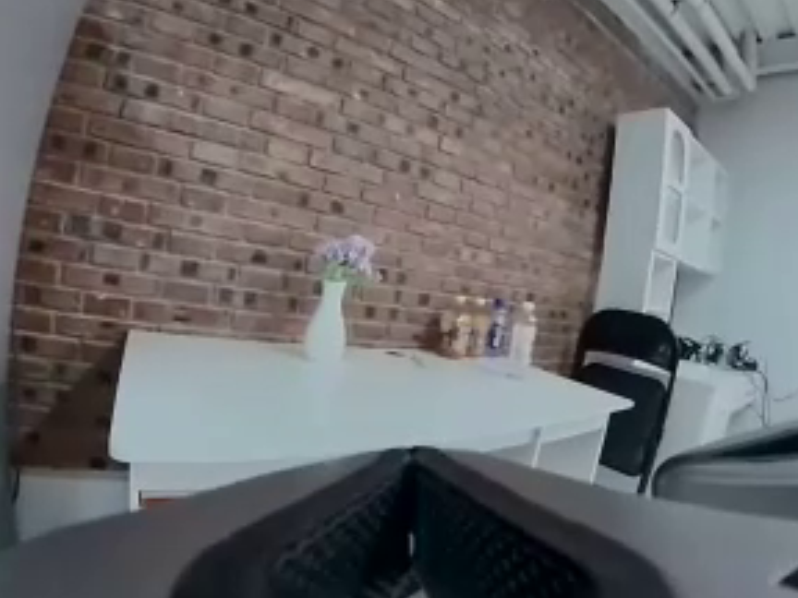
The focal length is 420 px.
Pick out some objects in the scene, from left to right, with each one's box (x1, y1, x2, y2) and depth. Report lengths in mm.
1. white flower vase: [302, 280, 349, 363], 1008 mm
2. purple flower: [316, 235, 380, 282], 1001 mm
3. small bottle: [510, 299, 538, 365], 1183 mm
4. black chair: [571, 310, 679, 493], 1477 mm
5. white cabinet: [596, 108, 729, 318], 1794 mm
6. white cabinet: [657, 363, 759, 462], 1384 mm

